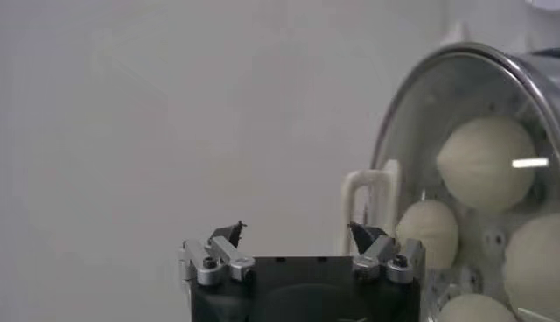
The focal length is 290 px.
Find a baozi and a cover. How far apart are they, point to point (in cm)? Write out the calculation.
Baozi: pixel (486, 164), depth ≈ 21.4 cm
Cover: pixel (455, 65), depth ≈ 23.8 cm
Offset across the image ≈ 8.3 cm
Depth offset = 23.8 − 21.4 = 2.4 cm
Total distance = √(offset across the image² + depth offset²) = √(8.3² + 2.4²) = 8.6 cm
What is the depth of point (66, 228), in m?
0.538
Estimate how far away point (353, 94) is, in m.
0.588
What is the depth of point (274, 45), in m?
0.590
